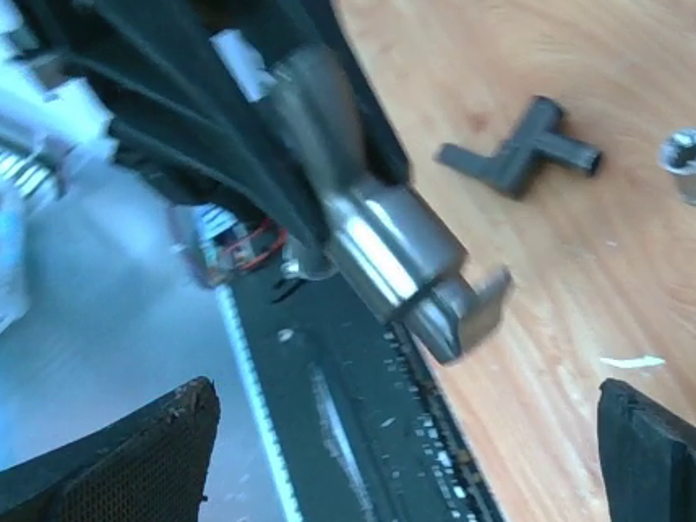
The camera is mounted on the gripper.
Of the two, point <34, 307> and point <236, 367>, the farther is point <34, 307>.
Point <253, 385> sits 54.4 cm from the camera.
From the camera, point <532, 250> is more distant than point <164, 521> by 31.0 cm.
Measured in 3D, the distance from point <226, 501> to point <34, 307> is 39.4 cm.
